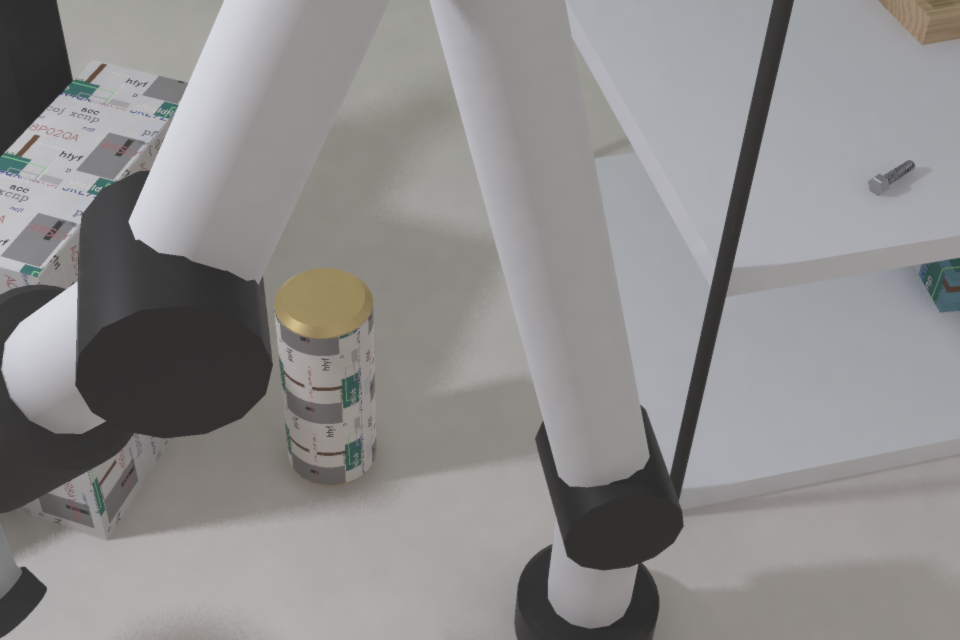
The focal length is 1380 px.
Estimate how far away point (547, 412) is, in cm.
60.4
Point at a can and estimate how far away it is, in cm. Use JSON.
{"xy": [327, 374], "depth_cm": 74.6}
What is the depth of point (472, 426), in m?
0.856
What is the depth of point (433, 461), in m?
0.835
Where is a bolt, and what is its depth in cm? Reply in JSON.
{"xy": [890, 177], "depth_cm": 72.6}
